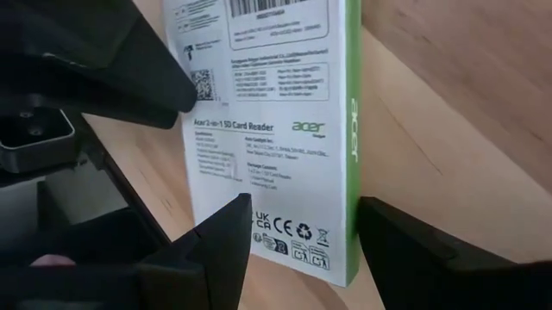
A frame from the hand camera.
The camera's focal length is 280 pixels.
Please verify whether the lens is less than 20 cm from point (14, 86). Yes.
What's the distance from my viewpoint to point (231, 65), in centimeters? 10.4 cm.
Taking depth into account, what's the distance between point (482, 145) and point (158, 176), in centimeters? 17.2 cm.
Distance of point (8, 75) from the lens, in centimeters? 9.6 cm.
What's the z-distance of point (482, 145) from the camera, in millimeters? 77 mm.
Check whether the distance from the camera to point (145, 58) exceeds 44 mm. Yes.
